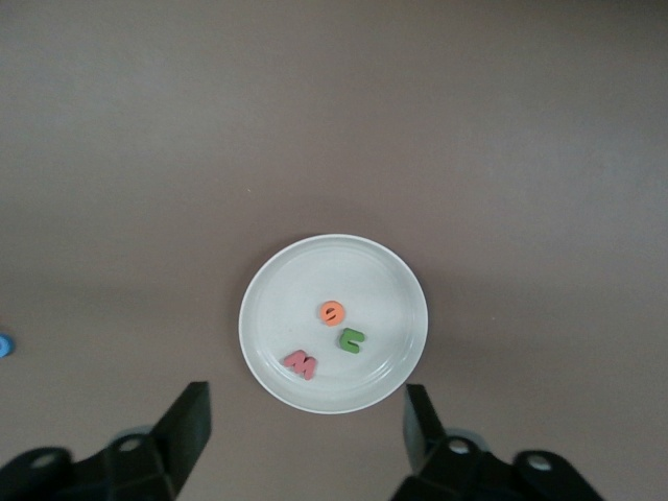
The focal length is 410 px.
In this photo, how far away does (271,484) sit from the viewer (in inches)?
18.79

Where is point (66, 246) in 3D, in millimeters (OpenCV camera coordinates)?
(-279, -5, 412)

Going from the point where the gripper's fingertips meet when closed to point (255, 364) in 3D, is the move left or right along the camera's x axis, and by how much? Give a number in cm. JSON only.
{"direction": "left", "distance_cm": 7.6}

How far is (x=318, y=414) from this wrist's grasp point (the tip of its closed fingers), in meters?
0.328

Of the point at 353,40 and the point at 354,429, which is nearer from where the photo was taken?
the point at 353,40

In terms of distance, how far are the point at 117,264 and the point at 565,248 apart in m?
0.488

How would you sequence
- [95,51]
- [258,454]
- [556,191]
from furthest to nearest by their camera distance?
1. [258,454]
2. [556,191]
3. [95,51]

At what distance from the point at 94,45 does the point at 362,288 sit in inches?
14.02

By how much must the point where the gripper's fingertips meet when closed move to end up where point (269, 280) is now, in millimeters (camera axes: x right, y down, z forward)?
(-59, -31, 257)

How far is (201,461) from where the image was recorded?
0.466m

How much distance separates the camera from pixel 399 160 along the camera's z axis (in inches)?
16.61

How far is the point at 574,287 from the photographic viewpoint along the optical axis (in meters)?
0.460

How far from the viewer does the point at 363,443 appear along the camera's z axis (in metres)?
0.476

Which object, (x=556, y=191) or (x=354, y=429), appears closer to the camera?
(x=556, y=191)

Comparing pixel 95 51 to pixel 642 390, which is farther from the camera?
pixel 642 390

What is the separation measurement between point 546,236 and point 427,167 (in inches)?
6.19

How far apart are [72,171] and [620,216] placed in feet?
1.925

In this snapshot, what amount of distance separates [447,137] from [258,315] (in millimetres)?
274

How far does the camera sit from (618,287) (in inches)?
18.27

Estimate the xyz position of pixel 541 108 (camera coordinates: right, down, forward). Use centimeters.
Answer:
(21.6, -15.2, 42.3)

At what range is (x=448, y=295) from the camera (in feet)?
1.481

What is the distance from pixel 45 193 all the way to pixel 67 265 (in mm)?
75

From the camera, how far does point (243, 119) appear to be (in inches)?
15.89

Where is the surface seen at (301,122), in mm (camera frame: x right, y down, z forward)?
(-36, -131, 408)

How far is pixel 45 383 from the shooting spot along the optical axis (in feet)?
1.431

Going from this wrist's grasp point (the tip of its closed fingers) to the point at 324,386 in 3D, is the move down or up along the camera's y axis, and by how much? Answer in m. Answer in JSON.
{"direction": "down", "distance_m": 0.091}

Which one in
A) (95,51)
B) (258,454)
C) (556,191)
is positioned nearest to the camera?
(95,51)
